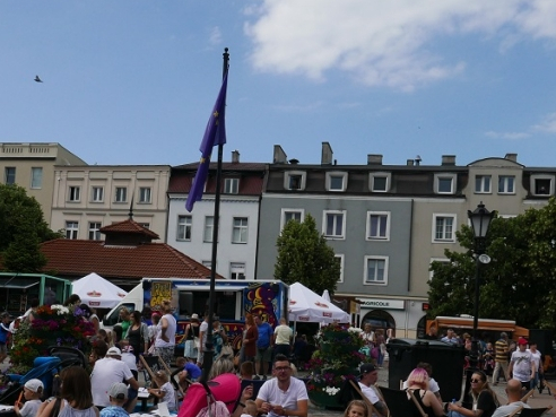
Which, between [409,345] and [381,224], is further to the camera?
[381,224]

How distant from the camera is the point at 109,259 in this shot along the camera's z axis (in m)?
41.7

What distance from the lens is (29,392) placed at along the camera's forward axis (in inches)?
293

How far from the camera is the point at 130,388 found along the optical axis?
321 inches

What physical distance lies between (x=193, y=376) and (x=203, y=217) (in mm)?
43575

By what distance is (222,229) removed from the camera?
169ft

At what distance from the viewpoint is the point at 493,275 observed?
132 ft

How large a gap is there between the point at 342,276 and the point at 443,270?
1000 cm

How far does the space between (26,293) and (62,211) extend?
31.0m

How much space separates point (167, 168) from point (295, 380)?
160 ft

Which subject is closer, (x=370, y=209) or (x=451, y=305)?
(x=451, y=305)

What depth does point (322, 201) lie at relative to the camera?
51784 mm

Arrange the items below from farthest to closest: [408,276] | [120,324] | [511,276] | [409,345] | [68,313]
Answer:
[408,276] > [511,276] > [120,324] > [409,345] > [68,313]

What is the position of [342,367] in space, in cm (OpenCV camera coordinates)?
(116, 285, 1402)

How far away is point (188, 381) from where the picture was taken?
980 cm

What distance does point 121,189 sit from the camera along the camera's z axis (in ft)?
188

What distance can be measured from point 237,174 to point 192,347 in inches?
1247

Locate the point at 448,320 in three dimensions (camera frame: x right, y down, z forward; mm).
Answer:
(8335, 5537, 39181)

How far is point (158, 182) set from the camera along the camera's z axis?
185 ft

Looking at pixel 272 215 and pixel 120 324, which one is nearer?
pixel 120 324

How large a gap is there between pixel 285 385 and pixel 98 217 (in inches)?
2001

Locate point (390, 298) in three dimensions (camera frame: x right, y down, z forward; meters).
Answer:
(7.07, 5.75, 50.17)

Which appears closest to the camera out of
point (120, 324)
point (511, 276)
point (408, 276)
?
point (120, 324)
